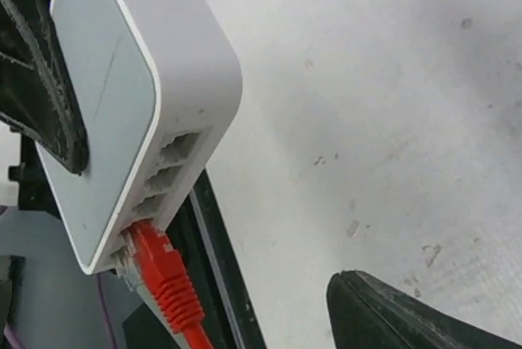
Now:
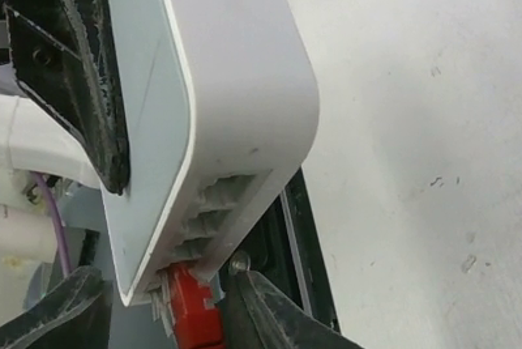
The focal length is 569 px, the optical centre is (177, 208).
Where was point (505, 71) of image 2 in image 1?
[364, 56]
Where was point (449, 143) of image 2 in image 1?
[326, 125]
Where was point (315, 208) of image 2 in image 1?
[220, 203]
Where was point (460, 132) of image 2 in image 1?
[333, 114]
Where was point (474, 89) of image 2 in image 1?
[341, 75]
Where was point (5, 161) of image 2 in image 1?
out of view
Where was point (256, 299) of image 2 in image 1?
on the gripper
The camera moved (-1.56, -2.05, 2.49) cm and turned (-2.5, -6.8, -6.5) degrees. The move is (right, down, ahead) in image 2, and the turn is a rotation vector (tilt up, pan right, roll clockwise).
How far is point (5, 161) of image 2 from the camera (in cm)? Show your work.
Same point in image 1: out of view, so can't triangulate
Depth by eye ≈ 47.7 cm
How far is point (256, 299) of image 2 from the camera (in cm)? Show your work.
Same point in image 1: it moves with the camera, so can't triangulate
Depth by eye ≈ 11.4 cm
